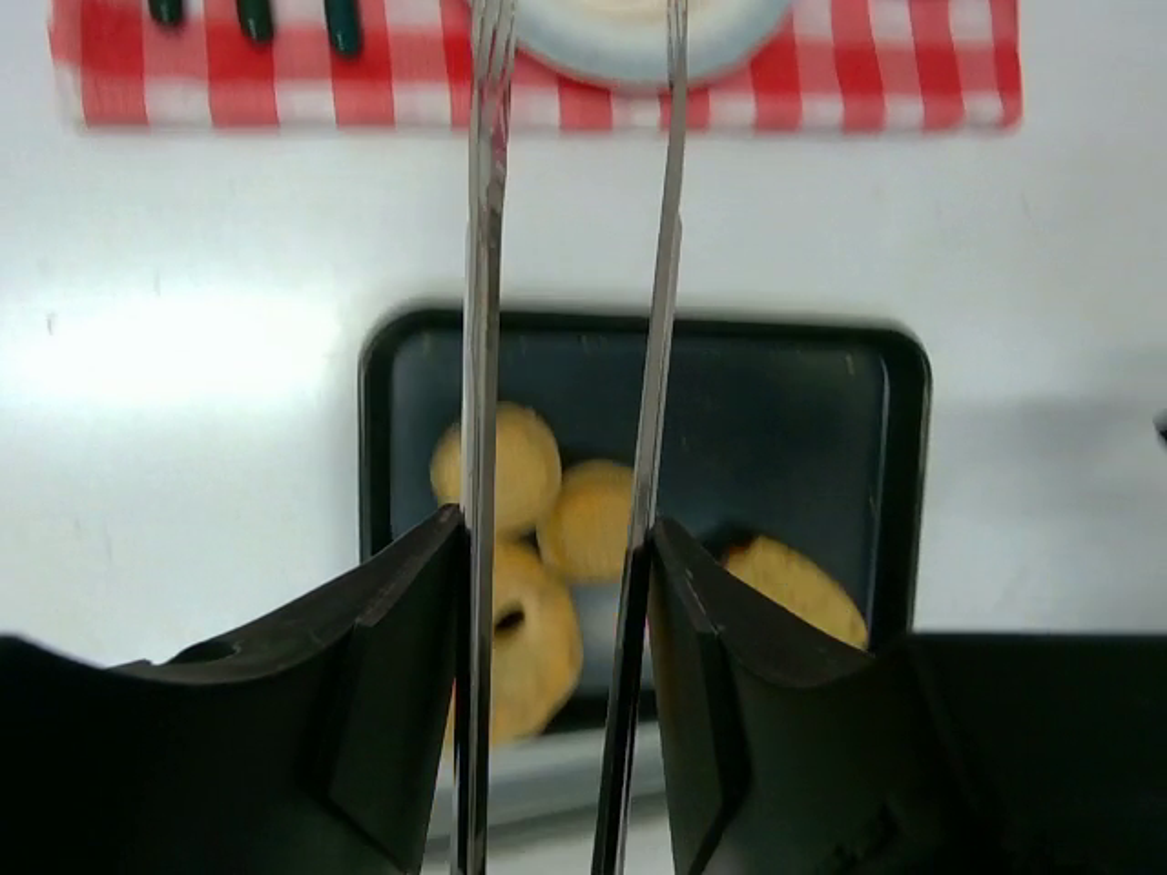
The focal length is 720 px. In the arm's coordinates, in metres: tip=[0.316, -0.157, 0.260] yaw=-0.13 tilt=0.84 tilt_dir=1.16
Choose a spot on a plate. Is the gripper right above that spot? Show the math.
Plate: at (606, 44)
Spot straight below the gripper: (442, 441)
Error right in the picture ≈ 0.078 m
Error up in the picture ≈ 0.195 m
Picture right, in the arm's axes = (cos(yaw), sin(yaw)) = (cos(-0.13), sin(-0.13)) = (0.992, -0.130)
Picture up, in the arm's axes = (-sin(yaw), cos(yaw)) = (0.130, 0.992)
Move = error right * picture right + error up * picture up = 0.078 * (0.992, -0.130) + 0.195 * (0.130, 0.992) = (0.103, 0.183) m
New position = tip + move = (0.316, -0.157) + (0.103, 0.183) = (0.419, 0.026) m
Length of the move = sqrt(0.103^2 + 0.183^2) = 0.210 m
Lined up (within 0.02 m)? 0.210 >= 0.02, so no
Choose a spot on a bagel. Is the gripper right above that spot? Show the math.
Bagel: at (768, 566)
Spot straight below the gripper: (442, 441)
Error right in the picture ≈ 0.190 m
Error up in the picture ≈ -0.079 m
Picture right, in the arm's axes = (cos(yaw), sin(yaw)) = (cos(-0.13), sin(-0.13)) = (0.992, -0.130)
Picture up, in the arm's axes = (-sin(yaw), cos(yaw)) = (0.130, 0.992)
Move = error right * picture right + error up * picture up = 0.190 * (0.992, -0.130) + (-0.079) * (0.130, 0.992) = (0.178, -0.103) m
New position = tip + move = (0.316, -0.157) + (0.178, -0.103) = (0.494, -0.260) m
Length of the move = sqrt(0.178^2 + (-0.103)^2) = 0.206 m
Lined up (within 0.02 m)? 0.206 >= 0.02, so no
